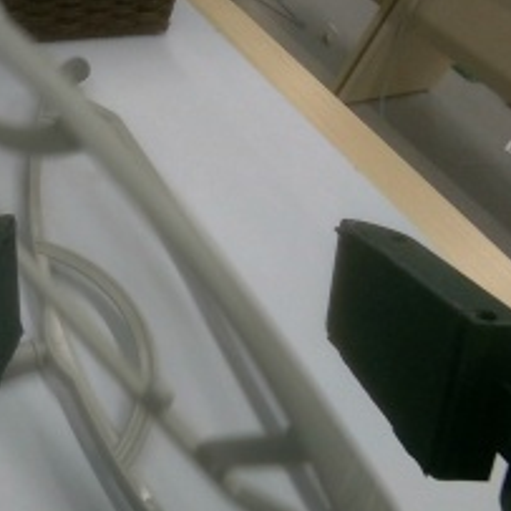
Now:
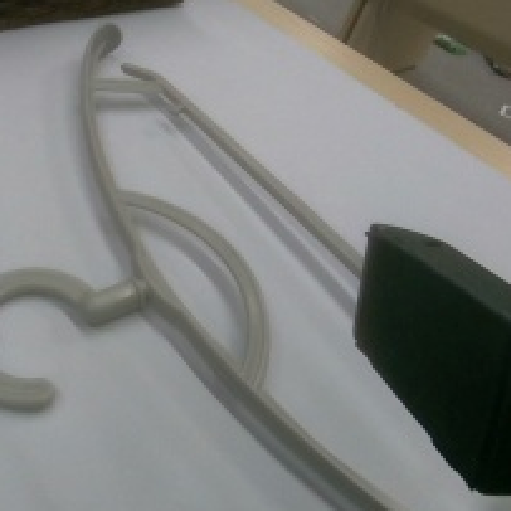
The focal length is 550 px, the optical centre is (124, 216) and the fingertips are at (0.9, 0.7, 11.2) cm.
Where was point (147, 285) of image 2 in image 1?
[45, 348]
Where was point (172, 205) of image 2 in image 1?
[89, 261]
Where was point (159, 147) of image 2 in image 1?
[97, 197]
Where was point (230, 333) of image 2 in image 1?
[117, 402]
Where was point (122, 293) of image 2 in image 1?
[26, 350]
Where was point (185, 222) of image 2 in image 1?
[98, 281]
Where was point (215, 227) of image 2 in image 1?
[126, 289]
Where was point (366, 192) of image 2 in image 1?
[295, 261]
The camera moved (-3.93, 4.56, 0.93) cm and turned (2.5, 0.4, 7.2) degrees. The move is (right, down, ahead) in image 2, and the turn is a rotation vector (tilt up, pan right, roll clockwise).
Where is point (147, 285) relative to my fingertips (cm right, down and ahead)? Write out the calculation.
In image 1: (45, 348)
Lens distortion: small
Corrected for the turn = (45, 348) rotated by (-2.5, -0.4, -7.2) degrees = (59, 383)
Parallax in y = 383 − 285 = 98 px
Pixels from centre = 383 − 216 = 167 px
Depth = (focal length × move down − pixels from centre × move ahead) ÷ parallax = (550 × 4.56 − 167 × 0.93) ÷ 98 = (2508 − 155.31) ÷ 98 = 2352.69 ÷ 98 = 24.0 cm
Right of the camera = (x − centre x) × depth ÷ focal length = (147 − 124) × 24.0 ÷ 550 = 1.0 cm
Down from the camera = (y − centre y) × depth ÷ focal length = (285 − 216) × 24.0 ÷ 550 = 3.0 cm
From the fingertips = (right, down, depth) − fingertips = (1.0, 3.0, 24.0) − (0.9, 0.7, 11.2) = (0.1, 2.3, 12.8) cm
Between the fingers? no
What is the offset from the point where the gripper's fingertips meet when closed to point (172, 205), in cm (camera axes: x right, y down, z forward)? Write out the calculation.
In image 1: (89, 261)
Lens distortion: small
Corrected for the turn = (89, 261) rotated by (-2.5, -0.4, -7.2) degrees = (92, 290)
Parallax in y = 290 − 205 = 85 px
Pixels from centre = 290 − 216 = 74 px
Depth = (focal length × move down − pixels from centre × move ahead) ÷ parallax = (550 × 4.56 − 74 × 0.93) ÷ 85 = (2508 − 68.82) ÷ 85 = 2439.18 ÷ 85 = 28.7 cm
Right of the camera = (x − centre x) × depth ÷ focal length = (172 − 124) × 28.7 ÷ 550 = 2.5 cm
Down from the camera = (y − centre y) × depth ÷ focal length = (205 − 216) × 28.7 ÷ 550 = -0.6 cm
From the fingertips = (right, down, depth) − fingertips = (2.5, -0.6, 28.7) − (0.9, 0.7, 11.2) = (1.6, -1.3, 17.5) cm
Between the fingers? no
